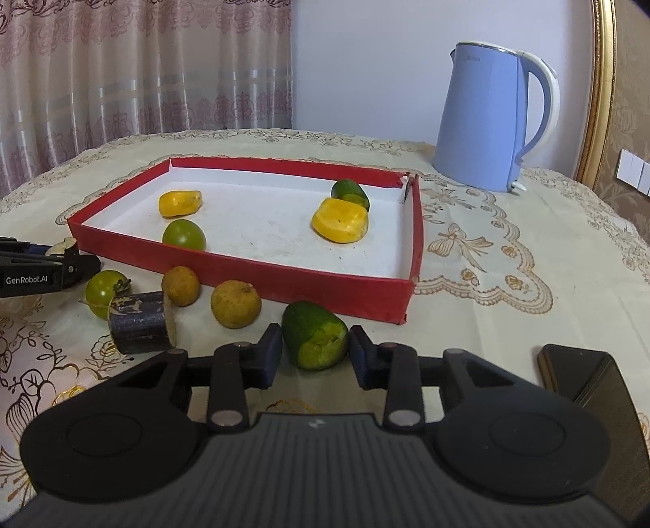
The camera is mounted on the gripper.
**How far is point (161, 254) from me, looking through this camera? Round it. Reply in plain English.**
In this image, the depth of point (161, 254) is roughly 20 cm.

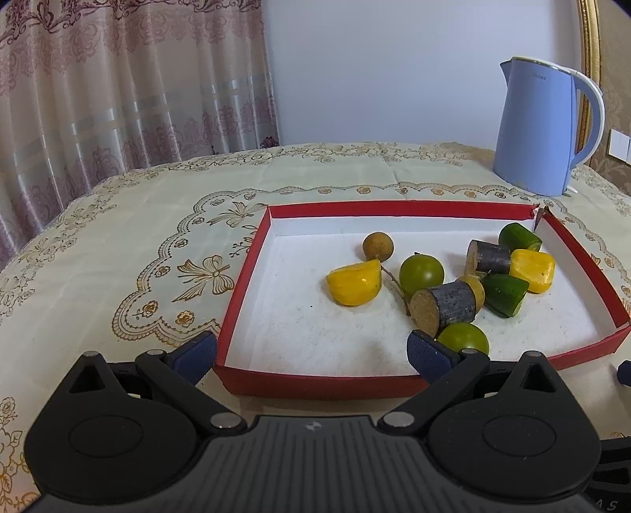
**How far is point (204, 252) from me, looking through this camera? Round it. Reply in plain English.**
In this image, the depth of point (204, 252) is roughly 30 cm.

